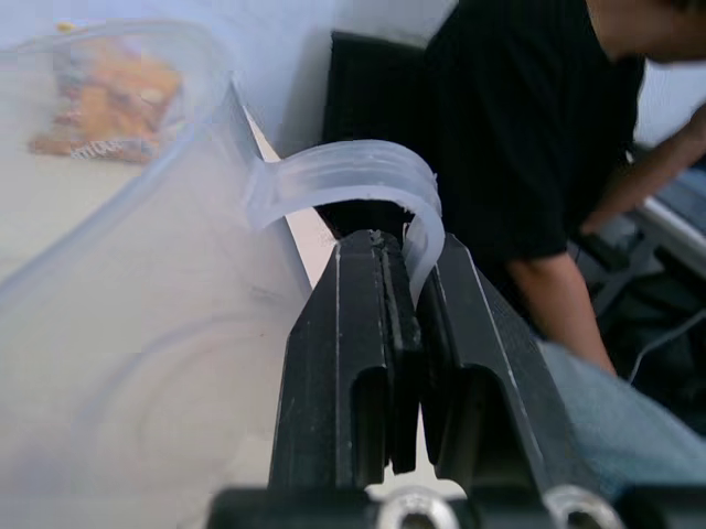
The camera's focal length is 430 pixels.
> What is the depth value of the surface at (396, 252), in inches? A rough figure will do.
3
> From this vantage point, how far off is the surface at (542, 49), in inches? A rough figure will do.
23
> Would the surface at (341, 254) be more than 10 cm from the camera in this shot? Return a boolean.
false
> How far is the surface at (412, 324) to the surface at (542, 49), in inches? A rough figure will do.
25
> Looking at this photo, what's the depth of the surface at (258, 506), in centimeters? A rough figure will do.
5
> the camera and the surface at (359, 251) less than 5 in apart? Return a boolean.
true
